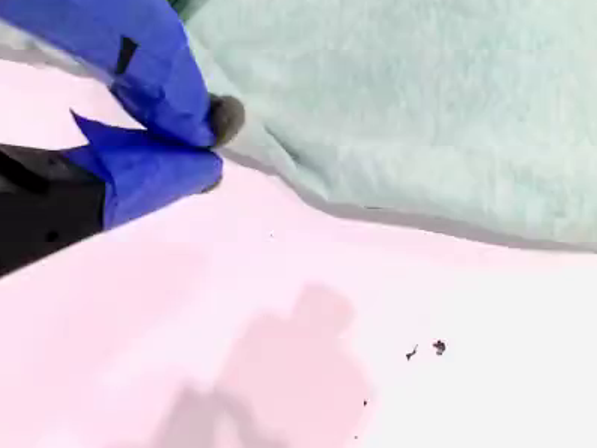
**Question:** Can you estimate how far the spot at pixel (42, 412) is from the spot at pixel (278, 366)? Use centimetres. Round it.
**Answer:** 8 centimetres

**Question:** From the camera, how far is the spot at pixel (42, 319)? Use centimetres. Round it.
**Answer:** 20 centimetres

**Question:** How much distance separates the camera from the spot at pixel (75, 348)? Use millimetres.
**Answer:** 189 millimetres

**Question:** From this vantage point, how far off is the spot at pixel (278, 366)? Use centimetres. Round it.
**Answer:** 16 centimetres

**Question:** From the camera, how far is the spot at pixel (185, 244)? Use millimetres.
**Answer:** 176 millimetres

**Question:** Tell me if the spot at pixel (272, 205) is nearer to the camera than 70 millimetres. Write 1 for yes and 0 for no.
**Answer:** 0

